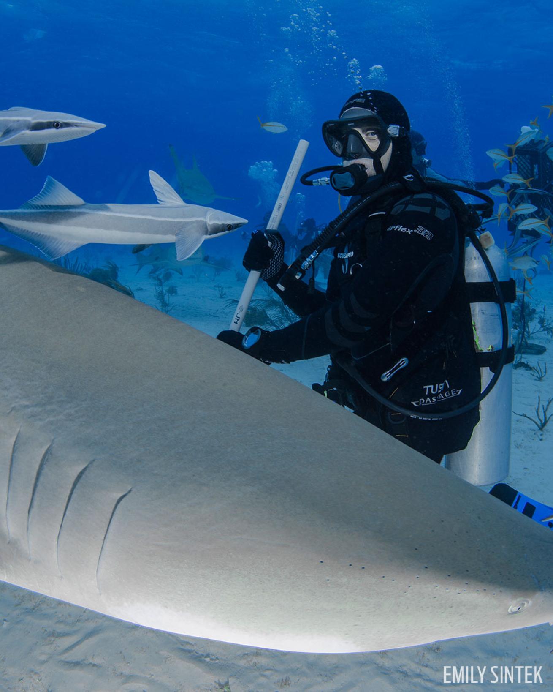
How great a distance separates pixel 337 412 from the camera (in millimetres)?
1243

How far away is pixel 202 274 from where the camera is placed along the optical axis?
63.9 feet

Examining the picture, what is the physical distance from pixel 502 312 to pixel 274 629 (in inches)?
85.1

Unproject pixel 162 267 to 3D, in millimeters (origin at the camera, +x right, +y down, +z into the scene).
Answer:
(-4051, -2778, 16000)

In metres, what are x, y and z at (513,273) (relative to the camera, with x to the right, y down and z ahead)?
(8.87, -2.70, 16.91)

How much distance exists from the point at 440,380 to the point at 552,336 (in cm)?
942

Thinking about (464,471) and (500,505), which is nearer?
(500,505)

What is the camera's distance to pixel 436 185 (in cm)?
240

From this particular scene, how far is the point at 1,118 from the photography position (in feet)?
4.37

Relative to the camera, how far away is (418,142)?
7852 millimetres

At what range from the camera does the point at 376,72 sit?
2263 inches

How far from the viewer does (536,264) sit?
705 centimetres

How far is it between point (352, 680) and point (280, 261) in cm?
243

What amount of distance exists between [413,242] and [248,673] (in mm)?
2391

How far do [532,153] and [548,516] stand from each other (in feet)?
31.3

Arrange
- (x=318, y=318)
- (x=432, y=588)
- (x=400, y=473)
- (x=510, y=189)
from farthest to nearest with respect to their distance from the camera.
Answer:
(x=510, y=189), (x=318, y=318), (x=400, y=473), (x=432, y=588)

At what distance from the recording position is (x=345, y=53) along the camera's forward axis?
182 feet

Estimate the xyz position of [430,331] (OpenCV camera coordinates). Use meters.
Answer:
(0.81, -0.08, 2.37)

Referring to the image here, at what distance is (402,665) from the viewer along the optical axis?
2574 millimetres

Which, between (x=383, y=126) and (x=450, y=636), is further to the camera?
(x=383, y=126)

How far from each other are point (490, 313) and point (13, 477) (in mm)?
2399

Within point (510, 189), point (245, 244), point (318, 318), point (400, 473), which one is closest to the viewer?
point (400, 473)

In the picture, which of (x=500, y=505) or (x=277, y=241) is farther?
(x=277, y=241)
